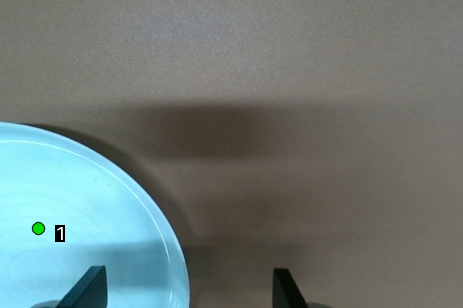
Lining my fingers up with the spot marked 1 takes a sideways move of 8.8 cm left.
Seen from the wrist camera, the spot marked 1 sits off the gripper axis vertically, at 2.4 cm up.
